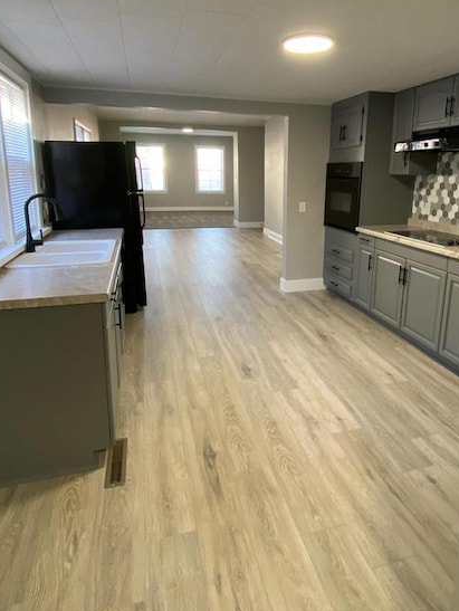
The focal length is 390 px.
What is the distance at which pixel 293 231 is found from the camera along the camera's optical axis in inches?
188

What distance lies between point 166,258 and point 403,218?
389 centimetres

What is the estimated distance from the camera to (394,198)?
396cm

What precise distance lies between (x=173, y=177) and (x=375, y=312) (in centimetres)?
888

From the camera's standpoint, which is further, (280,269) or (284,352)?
(280,269)

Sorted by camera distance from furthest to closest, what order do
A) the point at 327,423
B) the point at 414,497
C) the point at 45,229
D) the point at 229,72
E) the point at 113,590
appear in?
the point at 45,229
the point at 229,72
the point at 327,423
the point at 414,497
the point at 113,590

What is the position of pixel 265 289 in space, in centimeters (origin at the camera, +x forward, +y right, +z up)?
(504, 48, 24)

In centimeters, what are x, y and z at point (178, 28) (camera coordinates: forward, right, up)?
(210, -30, 163)

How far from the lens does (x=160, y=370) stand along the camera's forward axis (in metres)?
3.19

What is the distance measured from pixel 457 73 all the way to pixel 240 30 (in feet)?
6.37

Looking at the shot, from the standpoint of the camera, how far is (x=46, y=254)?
2.90 metres

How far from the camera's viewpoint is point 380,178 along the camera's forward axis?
12.7 feet

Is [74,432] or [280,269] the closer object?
[74,432]

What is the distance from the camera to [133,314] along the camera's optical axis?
432 cm

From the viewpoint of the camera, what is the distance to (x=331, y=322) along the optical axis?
159 inches

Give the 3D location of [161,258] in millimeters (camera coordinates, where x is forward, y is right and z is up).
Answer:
(6577, -1120, 842)

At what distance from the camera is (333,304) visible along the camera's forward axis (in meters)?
4.54

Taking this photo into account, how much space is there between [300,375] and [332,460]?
89cm

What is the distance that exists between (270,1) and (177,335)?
2.82 meters

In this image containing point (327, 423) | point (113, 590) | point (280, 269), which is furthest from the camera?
point (280, 269)

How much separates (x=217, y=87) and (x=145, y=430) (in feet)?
10.2

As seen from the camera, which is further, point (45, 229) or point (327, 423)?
point (45, 229)

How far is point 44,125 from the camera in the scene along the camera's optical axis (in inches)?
146
